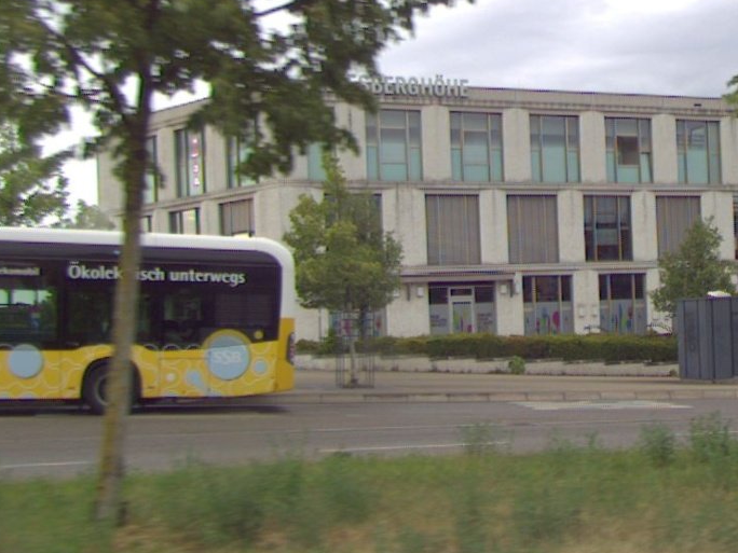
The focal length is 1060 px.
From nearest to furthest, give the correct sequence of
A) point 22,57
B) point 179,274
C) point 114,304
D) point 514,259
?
point 22,57, point 114,304, point 179,274, point 514,259

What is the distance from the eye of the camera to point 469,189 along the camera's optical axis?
53.0 meters

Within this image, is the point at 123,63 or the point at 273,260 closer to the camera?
the point at 123,63

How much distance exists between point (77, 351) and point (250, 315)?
3212mm

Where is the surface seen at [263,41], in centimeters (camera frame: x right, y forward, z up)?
(-61, 668, 137)

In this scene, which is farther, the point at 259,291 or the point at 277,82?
the point at 259,291

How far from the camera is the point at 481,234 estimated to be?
5279cm

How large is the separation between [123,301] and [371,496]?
90.7 inches

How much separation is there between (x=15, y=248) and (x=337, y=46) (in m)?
15.2

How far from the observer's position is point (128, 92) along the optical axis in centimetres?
711

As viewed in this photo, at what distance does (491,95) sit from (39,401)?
3472 centimetres

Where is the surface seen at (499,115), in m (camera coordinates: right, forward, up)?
(6.61, 53.29, 7.75)

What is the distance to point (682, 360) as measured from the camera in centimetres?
3435

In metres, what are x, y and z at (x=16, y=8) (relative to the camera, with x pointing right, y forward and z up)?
(-1.81, 6.00, 1.35)

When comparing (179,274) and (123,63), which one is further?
(179,274)

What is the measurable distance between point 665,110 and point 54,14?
5266cm

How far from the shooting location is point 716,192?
55904mm

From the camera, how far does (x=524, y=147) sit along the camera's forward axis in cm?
5366

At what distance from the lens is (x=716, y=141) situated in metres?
56.1

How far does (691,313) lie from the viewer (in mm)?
33455

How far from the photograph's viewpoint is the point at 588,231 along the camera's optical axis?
54444mm

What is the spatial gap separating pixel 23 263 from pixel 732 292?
22.1 meters

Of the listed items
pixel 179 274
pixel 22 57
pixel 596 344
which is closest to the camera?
pixel 22 57
